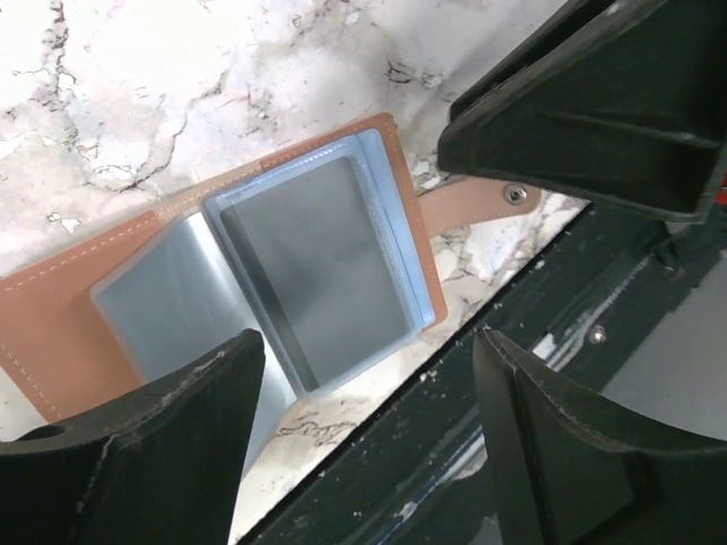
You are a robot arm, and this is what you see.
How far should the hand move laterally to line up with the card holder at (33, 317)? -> Left 0.10 meters
